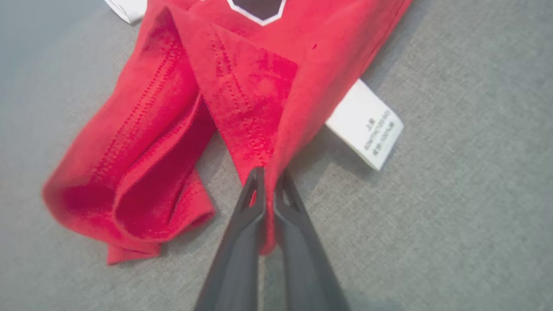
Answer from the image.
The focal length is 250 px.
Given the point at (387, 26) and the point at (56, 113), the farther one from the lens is the point at (56, 113).
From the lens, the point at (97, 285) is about 123mm away.
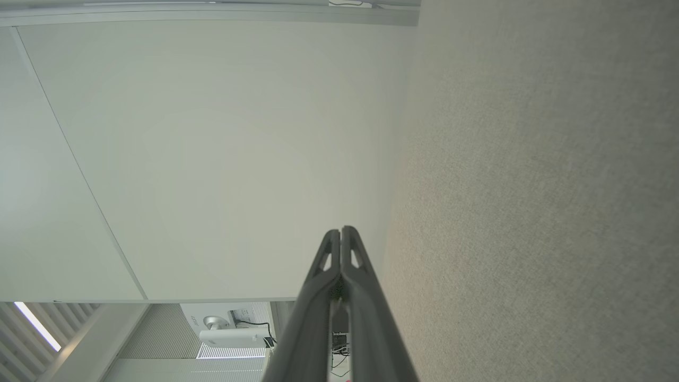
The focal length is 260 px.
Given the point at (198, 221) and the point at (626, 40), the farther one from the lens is the point at (198, 221).
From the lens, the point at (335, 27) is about 620mm away.
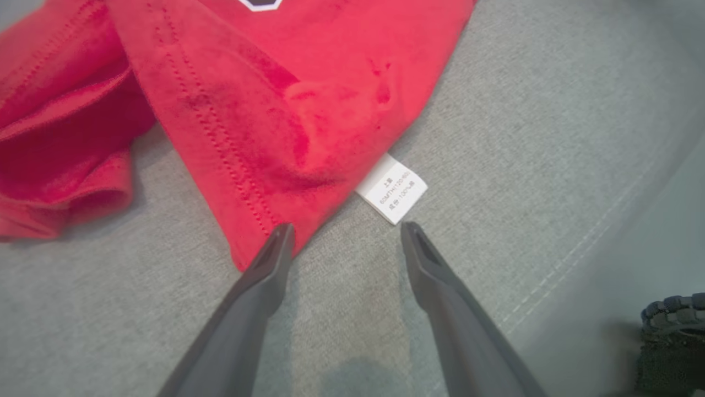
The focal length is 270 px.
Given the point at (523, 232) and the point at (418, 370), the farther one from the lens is the point at (523, 232).
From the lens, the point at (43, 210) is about 90mm away.
